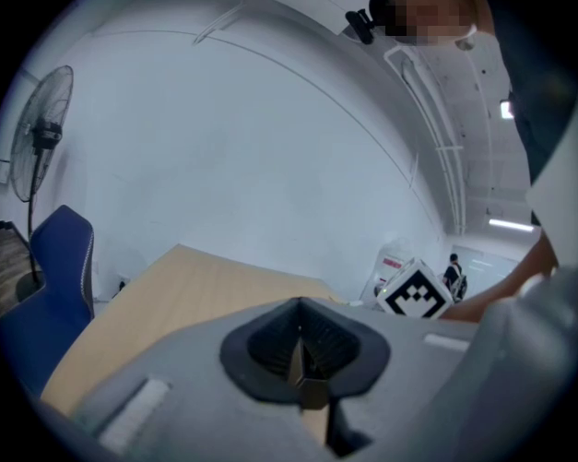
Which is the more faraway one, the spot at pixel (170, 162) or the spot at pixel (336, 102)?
That would be the spot at pixel (336, 102).
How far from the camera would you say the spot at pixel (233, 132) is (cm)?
63.6 centimetres from the camera.
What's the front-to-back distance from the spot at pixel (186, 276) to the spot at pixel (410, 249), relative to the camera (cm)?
About 71.2 centimetres further away.
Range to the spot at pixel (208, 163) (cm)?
It's about 62.4 centimetres away.
